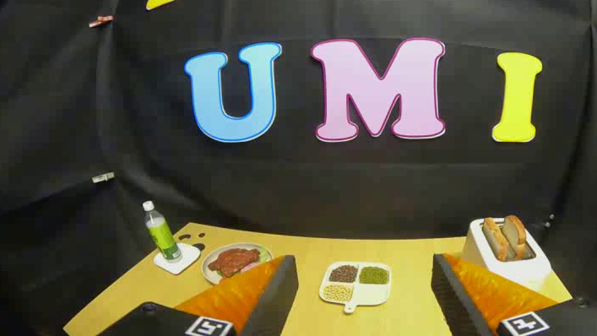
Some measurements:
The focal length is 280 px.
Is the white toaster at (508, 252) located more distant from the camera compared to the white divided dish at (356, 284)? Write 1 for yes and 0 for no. 0
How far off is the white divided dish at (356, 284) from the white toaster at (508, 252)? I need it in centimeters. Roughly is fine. about 34 centimeters
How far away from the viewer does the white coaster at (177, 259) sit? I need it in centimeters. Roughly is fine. about 74 centimeters
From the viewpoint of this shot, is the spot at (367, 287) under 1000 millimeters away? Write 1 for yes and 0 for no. 1
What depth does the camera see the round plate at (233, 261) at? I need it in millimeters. about 696 millimeters
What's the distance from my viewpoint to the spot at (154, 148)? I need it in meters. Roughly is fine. about 0.94 meters
